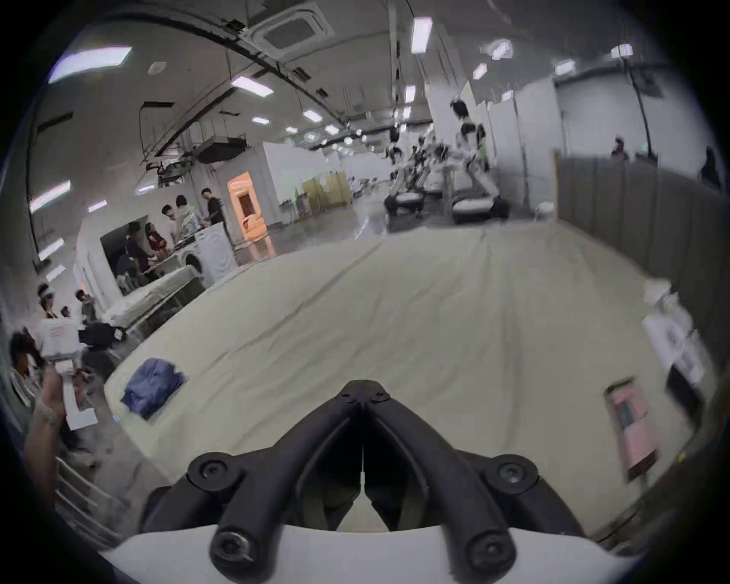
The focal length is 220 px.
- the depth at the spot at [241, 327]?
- 56.8 centimeters.
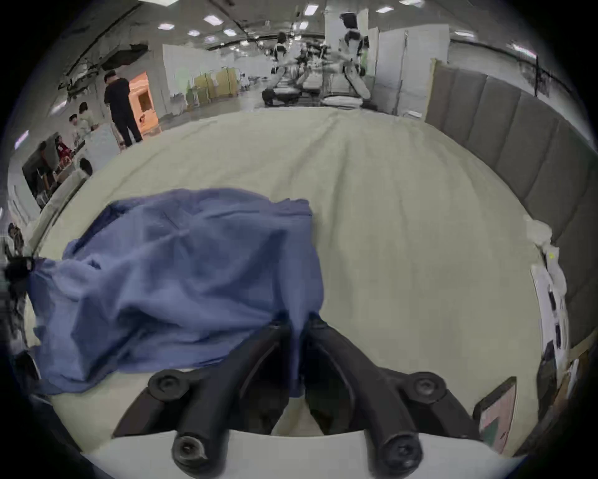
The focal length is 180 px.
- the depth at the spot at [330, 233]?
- 16.7 centimeters.
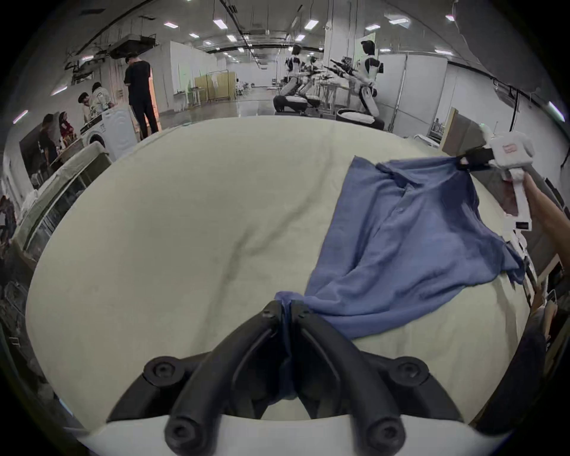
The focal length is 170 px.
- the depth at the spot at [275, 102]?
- 286.1 centimeters.
